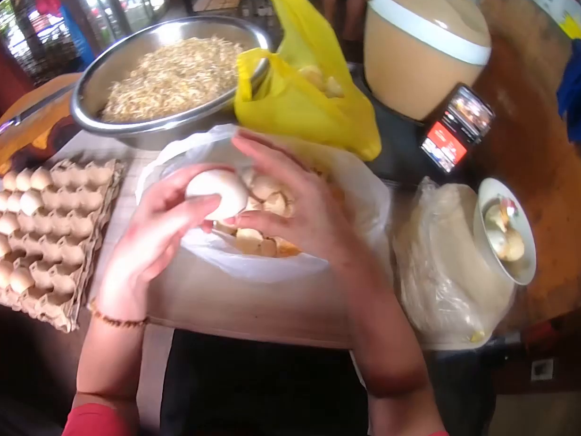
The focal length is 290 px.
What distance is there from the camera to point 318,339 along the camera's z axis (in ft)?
1.087

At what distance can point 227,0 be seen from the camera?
5.204ft

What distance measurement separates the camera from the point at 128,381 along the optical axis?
0.253 meters

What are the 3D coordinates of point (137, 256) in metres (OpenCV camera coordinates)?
(-0.132, 0.033, 0.225)

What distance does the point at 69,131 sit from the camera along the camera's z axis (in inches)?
19.71

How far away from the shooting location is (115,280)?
0.230 m

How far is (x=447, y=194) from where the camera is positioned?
1.198 feet

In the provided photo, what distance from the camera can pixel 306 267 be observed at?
34.4cm

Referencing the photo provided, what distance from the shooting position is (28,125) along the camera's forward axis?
1.475ft

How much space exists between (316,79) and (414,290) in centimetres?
38.4

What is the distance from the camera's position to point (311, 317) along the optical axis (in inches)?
13.55

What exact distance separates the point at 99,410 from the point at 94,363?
0.058 m

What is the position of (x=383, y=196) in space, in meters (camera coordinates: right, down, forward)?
(0.125, -0.030, 0.370)

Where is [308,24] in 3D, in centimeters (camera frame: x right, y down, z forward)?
(4.0, -26.8, 33.8)

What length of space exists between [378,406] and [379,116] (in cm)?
47.7

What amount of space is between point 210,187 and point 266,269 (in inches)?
5.59

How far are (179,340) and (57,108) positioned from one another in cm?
62.1

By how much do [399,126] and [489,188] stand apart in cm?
24.5
